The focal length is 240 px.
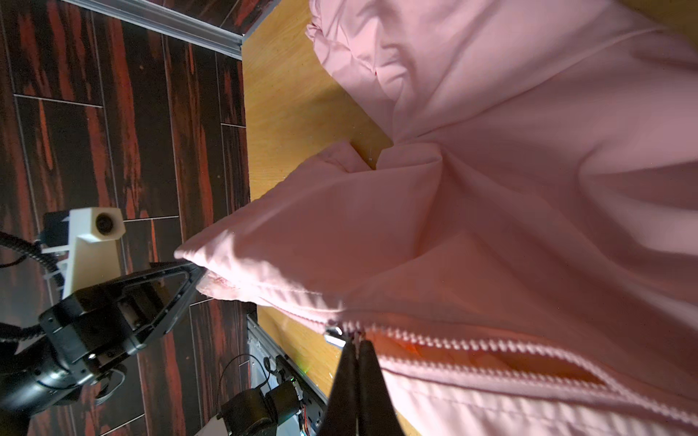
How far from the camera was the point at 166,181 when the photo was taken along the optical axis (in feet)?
1.97

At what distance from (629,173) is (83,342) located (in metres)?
0.39

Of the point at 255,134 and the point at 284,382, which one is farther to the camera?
the point at 255,134

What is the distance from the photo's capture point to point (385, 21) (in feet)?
0.82

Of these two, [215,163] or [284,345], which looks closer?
[284,345]

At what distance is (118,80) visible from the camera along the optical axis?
0.53m

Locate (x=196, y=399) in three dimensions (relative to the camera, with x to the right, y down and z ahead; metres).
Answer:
(-0.450, 0.483, 0.685)

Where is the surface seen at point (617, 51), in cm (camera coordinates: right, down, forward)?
(15.7, -9.3, 14.6)

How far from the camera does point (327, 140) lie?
396 millimetres

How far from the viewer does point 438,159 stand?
0.704ft

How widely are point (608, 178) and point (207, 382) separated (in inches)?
36.68

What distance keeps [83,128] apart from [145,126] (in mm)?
100

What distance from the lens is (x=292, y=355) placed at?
0.56m

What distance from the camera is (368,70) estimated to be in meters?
0.28

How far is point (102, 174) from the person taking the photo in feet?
1.71

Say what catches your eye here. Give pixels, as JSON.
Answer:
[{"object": "teeth", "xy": [490, 345]}]

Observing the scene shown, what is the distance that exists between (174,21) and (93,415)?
2.783 ft

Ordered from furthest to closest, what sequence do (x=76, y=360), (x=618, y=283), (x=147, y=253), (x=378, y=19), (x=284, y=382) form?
1. (x=147, y=253)
2. (x=284, y=382)
3. (x=378, y=19)
4. (x=76, y=360)
5. (x=618, y=283)
